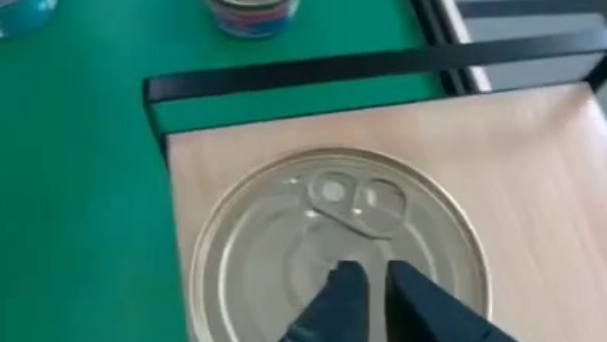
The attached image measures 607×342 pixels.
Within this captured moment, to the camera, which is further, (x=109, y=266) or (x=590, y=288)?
(x=109, y=266)

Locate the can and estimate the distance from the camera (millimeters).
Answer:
(280, 270), 189 millimeters

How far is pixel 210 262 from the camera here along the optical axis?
18.9 cm

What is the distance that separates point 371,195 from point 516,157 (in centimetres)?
6.7

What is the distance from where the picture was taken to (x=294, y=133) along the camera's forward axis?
21.8cm

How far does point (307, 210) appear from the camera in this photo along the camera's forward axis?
0.202 meters

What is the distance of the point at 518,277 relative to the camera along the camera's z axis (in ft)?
0.633

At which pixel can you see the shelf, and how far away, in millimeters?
(595, 235), 203 millimeters

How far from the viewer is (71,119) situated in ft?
1.269

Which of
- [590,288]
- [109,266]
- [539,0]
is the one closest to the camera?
[590,288]

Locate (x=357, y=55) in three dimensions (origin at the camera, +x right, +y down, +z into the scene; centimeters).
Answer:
(2.0, -4.3, 19.8)

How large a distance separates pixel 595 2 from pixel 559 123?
1926 mm

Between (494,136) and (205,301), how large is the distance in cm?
13.8

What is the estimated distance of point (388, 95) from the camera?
0.417 meters

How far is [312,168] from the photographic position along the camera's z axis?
0.691 feet

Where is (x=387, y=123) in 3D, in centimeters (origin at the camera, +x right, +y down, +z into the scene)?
(3.6, -2.0, 22.3)

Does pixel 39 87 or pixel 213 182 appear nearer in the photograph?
pixel 213 182

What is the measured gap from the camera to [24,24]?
1.354 feet

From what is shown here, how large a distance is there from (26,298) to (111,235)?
0.061 m
